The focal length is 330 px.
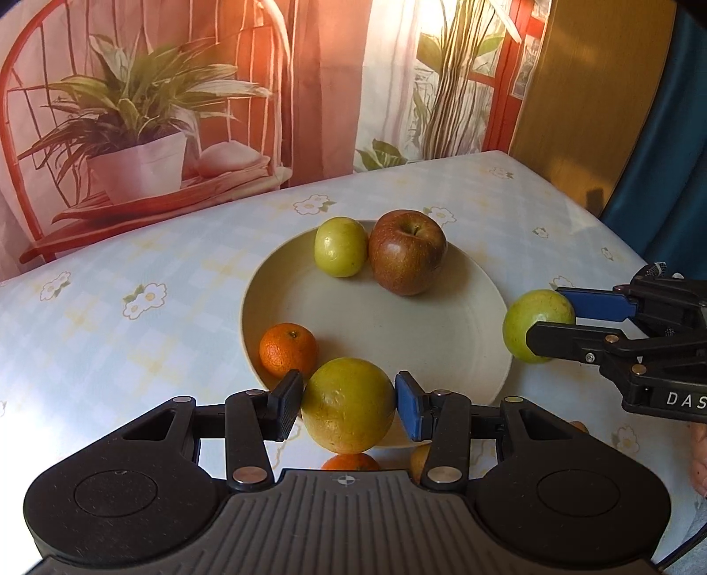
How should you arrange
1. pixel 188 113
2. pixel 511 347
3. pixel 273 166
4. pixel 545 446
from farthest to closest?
1. pixel 273 166
2. pixel 188 113
3. pixel 511 347
4. pixel 545 446

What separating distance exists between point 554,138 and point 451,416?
30.18 inches

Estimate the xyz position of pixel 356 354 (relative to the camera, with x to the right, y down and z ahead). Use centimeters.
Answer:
(0.7, 3.9, 23.0)

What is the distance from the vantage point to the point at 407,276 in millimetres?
234

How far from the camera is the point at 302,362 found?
195mm

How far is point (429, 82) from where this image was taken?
44.7 cm

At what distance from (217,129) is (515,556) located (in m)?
0.465

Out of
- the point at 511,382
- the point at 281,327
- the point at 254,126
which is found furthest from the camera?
the point at 254,126

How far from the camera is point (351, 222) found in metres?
0.253

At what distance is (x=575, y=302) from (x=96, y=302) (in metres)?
0.387

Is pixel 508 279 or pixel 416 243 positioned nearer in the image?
pixel 416 243

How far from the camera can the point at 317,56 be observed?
351mm

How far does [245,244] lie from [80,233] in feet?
1.004

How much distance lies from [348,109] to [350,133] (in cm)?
4.3

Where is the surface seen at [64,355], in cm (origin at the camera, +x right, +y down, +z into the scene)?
(-24.5, 4.9, 20.6)

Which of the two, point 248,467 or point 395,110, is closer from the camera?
point 248,467

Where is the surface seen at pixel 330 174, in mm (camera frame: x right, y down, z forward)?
(-27, -207, 525)

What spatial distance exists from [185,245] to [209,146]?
16.9 cm

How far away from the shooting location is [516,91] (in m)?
0.516

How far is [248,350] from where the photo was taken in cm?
19.9

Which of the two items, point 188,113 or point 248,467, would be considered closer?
point 248,467

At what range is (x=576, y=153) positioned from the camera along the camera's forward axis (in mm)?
578

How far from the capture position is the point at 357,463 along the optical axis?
157mm
